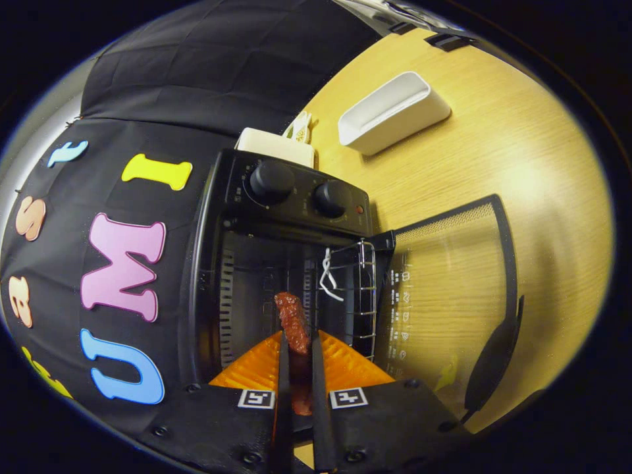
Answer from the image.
how far is pixel (167, 371) from pixel (236, 212) in real life
Tell me briefly. Answer: approx 69.8 cm
How far into the scene is pixel (389, 204), counting from the camera? Tell me briefly. Answer: 24.6 cm.
Depth of pixel (236, 212) from the viewer? Answer in a sentence. Answer: The camera is 14.5 cm from pixel (236, 212).
Judge whether pixel (172, 157) lies more than 150 cm away from the camera. Reply YES or NO. Answer: NO
Compared to pixel (404, 114), how much farther from the lens is pixel (149, 378)? Tell me briefly. Answer: 18.4 cm.
Order pixel (447, 181) and pixel (167, 371) by distance to the camera: which is closest? Tell me briefly. Answer: Should be pixel (447, 181).
What is the distance between pixel (389, 204) and pixel (447, 181), measured point to point? Tell me briefly. Answer: About 8.1 cm.
